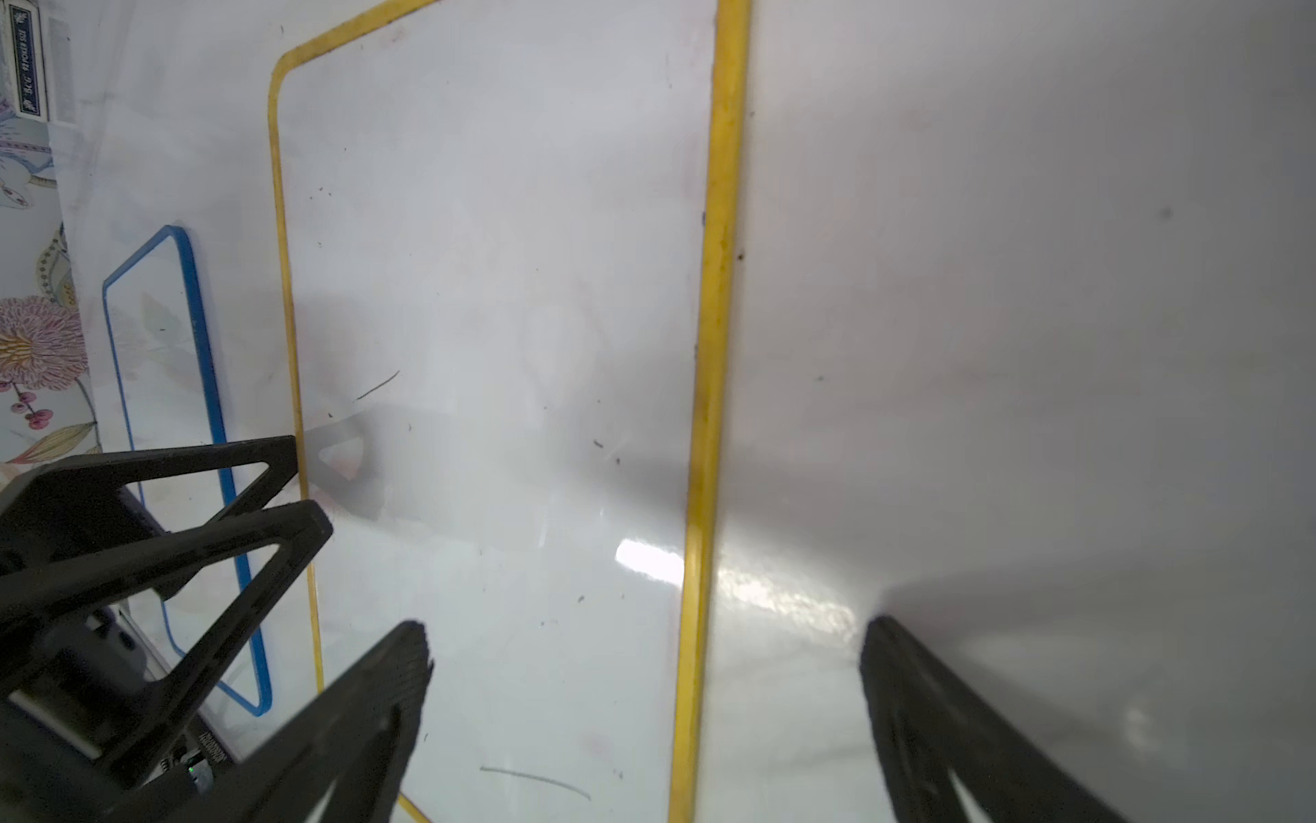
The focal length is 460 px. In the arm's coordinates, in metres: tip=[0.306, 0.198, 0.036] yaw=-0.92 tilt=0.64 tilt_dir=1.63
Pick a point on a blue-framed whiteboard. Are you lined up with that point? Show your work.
Blue-framed whiteboard: pixel (153, 287)
Spot straight below the gripper: (709, 592)
Error right in the image: about -0.428 m
Error up in the image: about 0.091 m
Image right, in the arm's axes = (cos(yaw), sin(yaw)) = (cos(-0.92), sin(-0.92)) = (0.606, -0.796)
Image up, in the arm's axes = (-sin(yaw), cos(yaw)) = (0.796, 0.606)
Move = error right * image right + error up * image up = -0.428 * (0.606, -0.796) + 0.091 * (0.796, 0.606) = (-0.187, 0.396) m
New position = tip + move = (0.306, 0.198) + (-0.187, 0.396) = (0.119, 0.594) m
Length of the move = sqrt((-0.187)^2 + 0.396^2) = 0.438 m
Lined up (within 0.02 m)? 0.438 >= 0.02, so no
